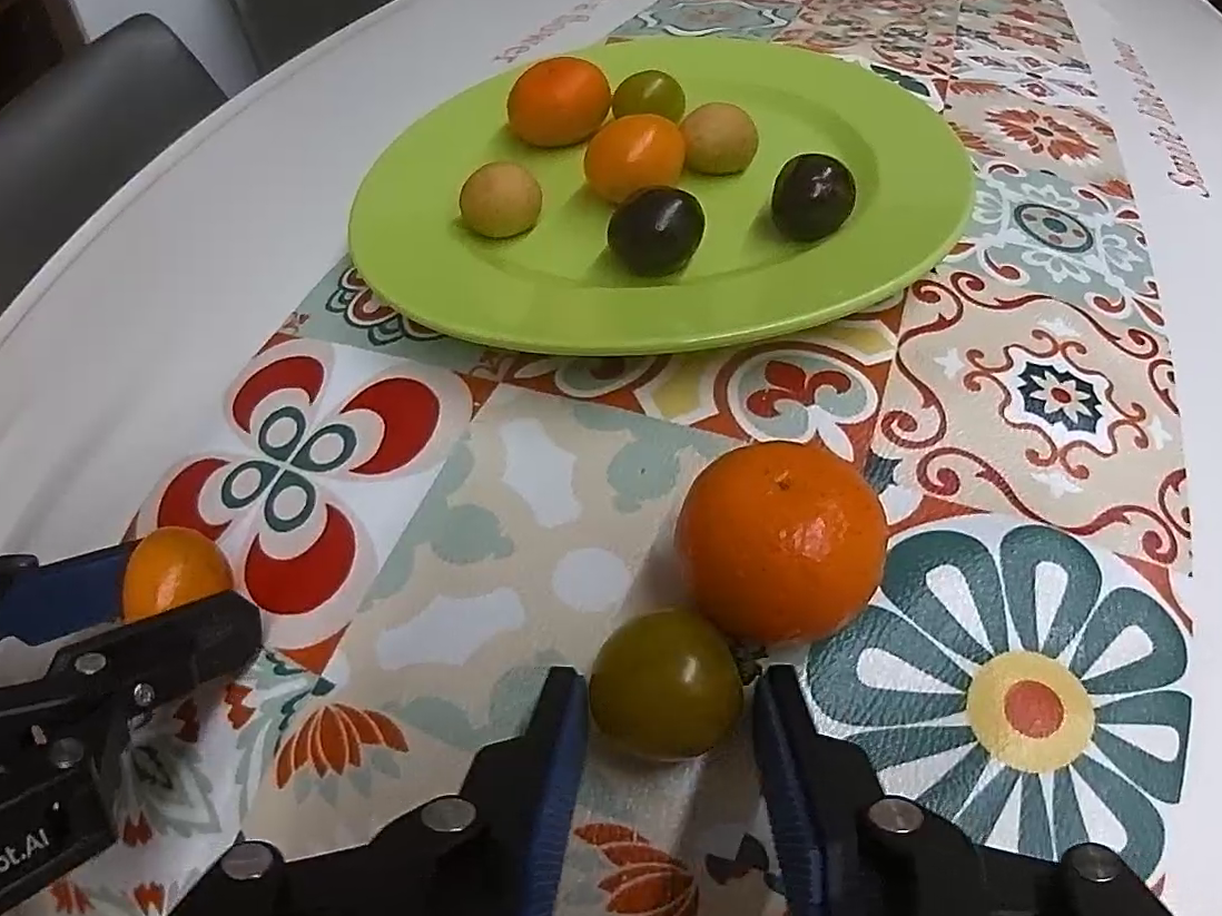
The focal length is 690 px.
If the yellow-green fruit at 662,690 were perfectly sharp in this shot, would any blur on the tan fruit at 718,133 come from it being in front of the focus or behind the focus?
Behind the focus.
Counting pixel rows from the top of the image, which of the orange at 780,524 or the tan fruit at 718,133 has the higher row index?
The orange.
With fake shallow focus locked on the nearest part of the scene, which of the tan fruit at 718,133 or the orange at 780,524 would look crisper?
The orange.
